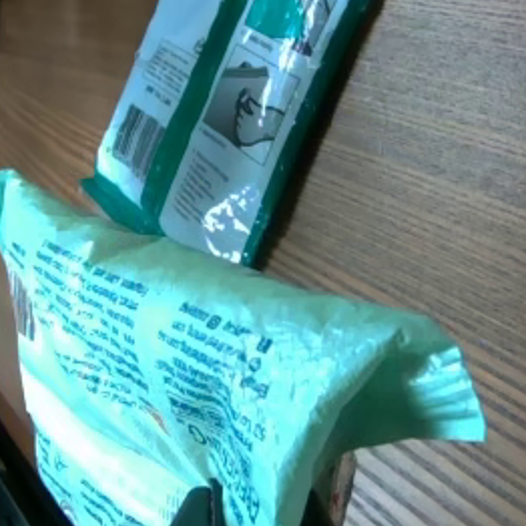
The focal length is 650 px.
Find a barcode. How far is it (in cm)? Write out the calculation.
Location: (139, 133)
Endpoints: (127, 165), (148, 115)
Size in the image = √((148 − 127)² + (165 − 115)²) = 54 px
Actual size ≈ 2.9 cm
Distance from the camera = focal length × actual size ÷ size in the image = 650 × 2.9 ÷ 54 = 34.9 cm
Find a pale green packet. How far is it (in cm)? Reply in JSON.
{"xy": [211, 374], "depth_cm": 9.3}
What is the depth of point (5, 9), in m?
0.51
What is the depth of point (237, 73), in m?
0.29
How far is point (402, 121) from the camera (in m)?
0.24
